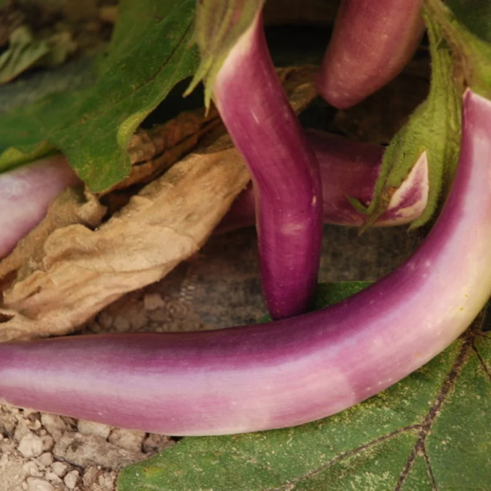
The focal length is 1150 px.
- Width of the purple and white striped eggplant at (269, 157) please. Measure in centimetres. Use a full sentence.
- To fit around the purple and white striped eggplant at (269, 157), the fingers should spread 3.3 cm.
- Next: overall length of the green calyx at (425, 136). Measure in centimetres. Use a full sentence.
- At its longest, the green calyx at (425, 136) measures roughly 10.1 cm.
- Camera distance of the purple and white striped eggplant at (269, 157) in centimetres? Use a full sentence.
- Measured from the camera, the purple and white striped eggplant at (269, 157) is 56.7 cm away.
